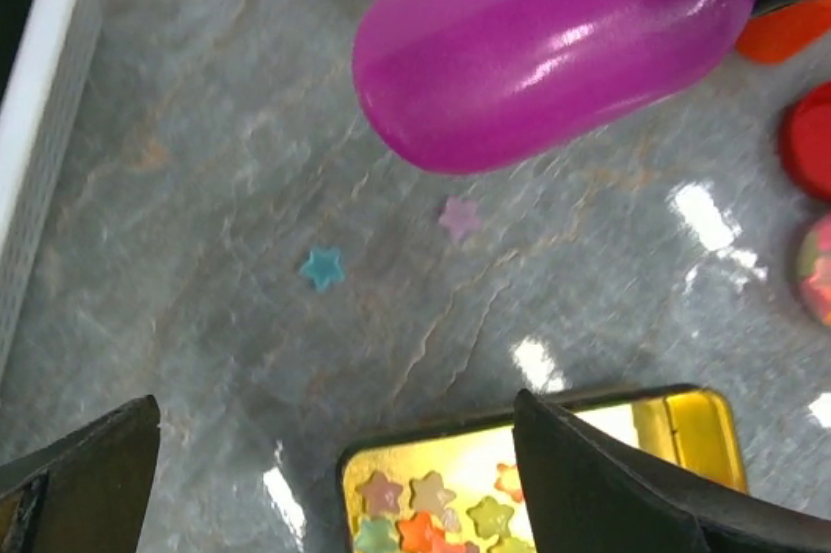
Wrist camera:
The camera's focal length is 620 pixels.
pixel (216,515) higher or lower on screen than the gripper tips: Lower.
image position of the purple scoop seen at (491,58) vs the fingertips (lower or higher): Higher.
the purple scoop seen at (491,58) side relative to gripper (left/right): Right.
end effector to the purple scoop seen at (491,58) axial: 61 mm.
